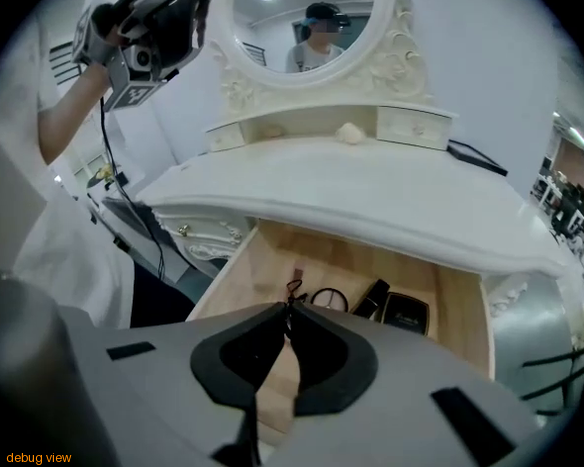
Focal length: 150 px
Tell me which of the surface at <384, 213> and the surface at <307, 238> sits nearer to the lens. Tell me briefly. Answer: Going with the surface at <384, 213>.
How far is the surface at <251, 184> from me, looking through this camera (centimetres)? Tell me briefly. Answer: Around 19.6 centimetres.
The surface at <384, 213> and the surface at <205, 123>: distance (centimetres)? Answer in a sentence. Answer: It comes to 85.0 centimetres.
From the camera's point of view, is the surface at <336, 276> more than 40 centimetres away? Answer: no
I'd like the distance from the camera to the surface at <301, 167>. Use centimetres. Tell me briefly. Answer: Roughly 21.2 centimetres from the viewpoint.
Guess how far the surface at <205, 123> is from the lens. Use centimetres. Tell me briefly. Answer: Depth: 56.9 centimetres.
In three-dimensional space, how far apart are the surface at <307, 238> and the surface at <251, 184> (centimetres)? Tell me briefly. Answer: About 14.7 centimetres apart.
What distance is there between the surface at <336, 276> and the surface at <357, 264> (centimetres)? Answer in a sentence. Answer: I'd say 4.1 centimetres.
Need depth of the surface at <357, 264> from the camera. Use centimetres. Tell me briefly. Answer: About 23.2 centimetres from the camera.
